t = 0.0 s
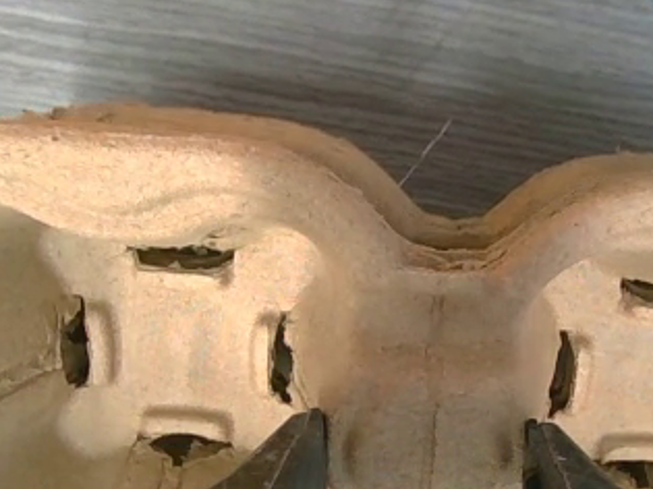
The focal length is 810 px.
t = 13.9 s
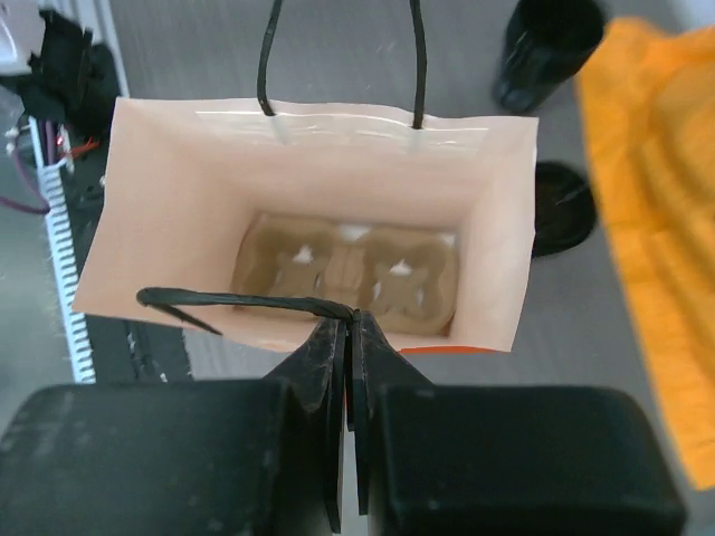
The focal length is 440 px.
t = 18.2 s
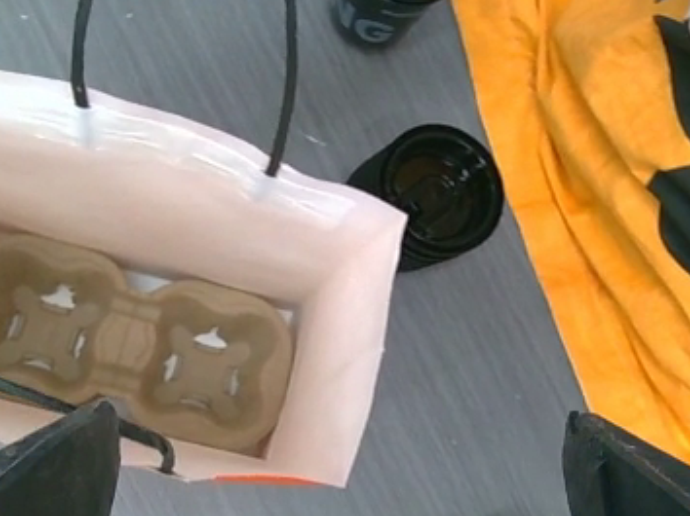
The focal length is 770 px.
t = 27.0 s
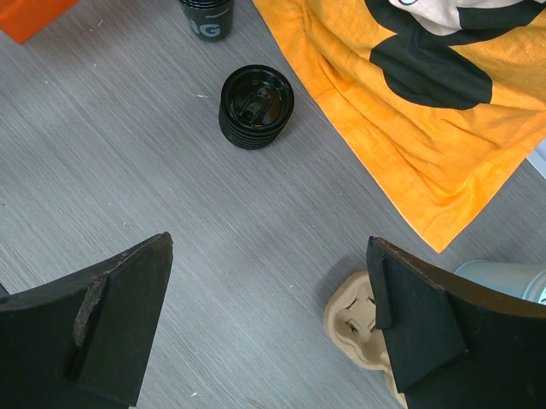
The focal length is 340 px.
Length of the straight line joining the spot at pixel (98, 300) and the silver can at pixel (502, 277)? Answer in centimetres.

46.0 cm

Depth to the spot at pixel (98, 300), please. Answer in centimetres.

8.7 cm

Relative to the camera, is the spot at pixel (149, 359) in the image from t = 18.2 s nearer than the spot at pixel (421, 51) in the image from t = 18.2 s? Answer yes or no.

Yes

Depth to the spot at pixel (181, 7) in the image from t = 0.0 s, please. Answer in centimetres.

22.2 cm

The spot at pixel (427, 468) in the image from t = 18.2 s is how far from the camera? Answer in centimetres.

56.0 cm

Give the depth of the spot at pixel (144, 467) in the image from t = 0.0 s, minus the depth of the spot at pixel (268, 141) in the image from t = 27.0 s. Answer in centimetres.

-27.4 cm

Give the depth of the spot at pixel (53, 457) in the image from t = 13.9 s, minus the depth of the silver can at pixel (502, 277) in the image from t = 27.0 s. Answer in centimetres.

-37.5 cm

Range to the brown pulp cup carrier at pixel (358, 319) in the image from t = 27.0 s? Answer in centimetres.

45.3 cm

